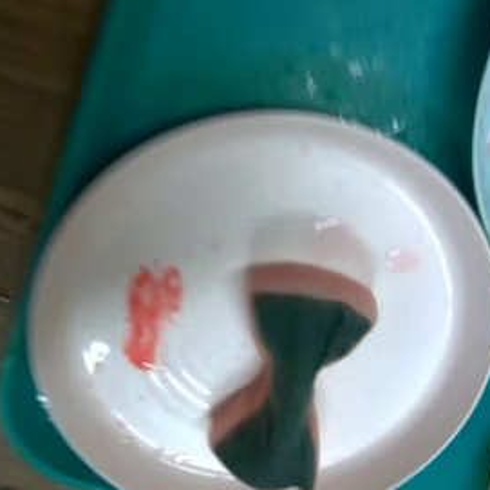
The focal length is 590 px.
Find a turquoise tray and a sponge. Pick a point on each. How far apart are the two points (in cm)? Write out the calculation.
Turquoise tray: pixel (364, 53), depth ≈ 20.8 cm
Sponge: pixel (315, 310), depth ≈ 21.9 cm
Offset in the image plane ≈ 9.2 cm
Depth offset = 21.9 - 20.8 = 1.1 cm
Straight-line distance = sqrt(offset in the image plane^2 + depth offset^2) = sqrt(9.2^2 + 1.1^2) = 9.3 cm
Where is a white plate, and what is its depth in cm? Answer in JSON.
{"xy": [243, 192], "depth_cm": 22.5}
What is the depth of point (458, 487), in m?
0.30
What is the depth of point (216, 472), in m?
0.28
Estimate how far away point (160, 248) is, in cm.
23.5
